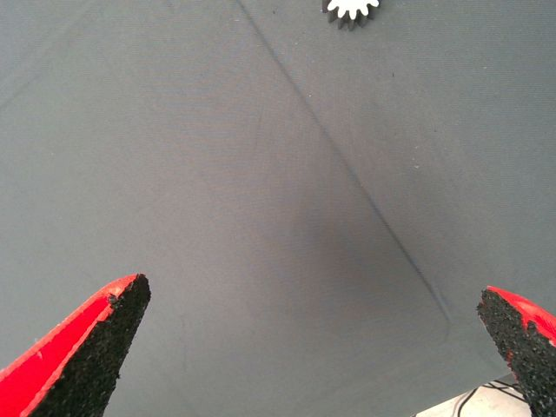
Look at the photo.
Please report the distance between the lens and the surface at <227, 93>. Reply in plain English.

The surface at <227, 93> sits about 26.1 cm away.

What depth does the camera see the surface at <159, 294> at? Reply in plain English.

Its depth is about 30.4 cm.

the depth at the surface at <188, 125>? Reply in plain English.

The surface at <188, 125> sits about 26.9 cm away.

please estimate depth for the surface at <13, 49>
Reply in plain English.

Roughly 27.5 cm from the viewpoint.

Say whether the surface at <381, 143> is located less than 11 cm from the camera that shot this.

nope

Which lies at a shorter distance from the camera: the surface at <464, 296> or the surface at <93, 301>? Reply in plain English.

the surface at <93, 301>

